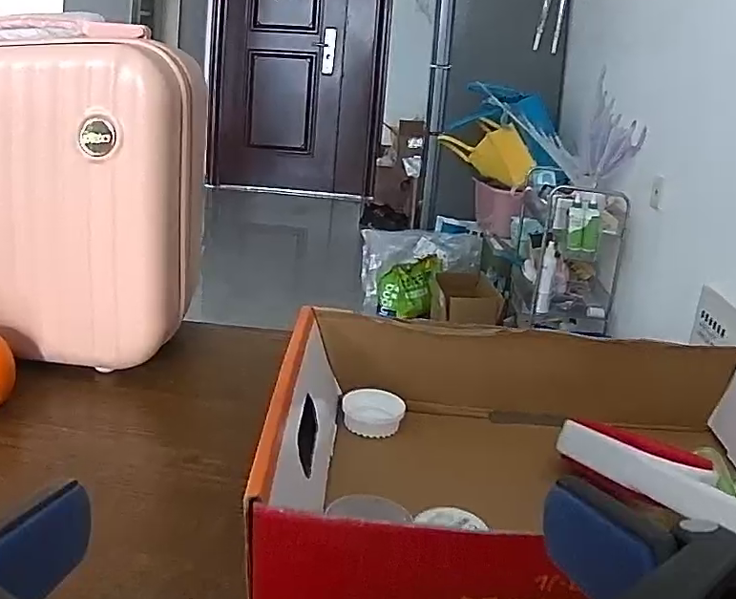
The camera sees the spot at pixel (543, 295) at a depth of 6.9 feet.
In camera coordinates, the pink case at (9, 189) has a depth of 1.4 feet.
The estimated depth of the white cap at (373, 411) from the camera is 1.5 feet.
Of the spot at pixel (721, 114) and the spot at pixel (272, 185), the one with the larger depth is the spot at pixel (272, 185).
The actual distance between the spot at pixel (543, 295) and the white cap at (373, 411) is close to 5.6 feet.
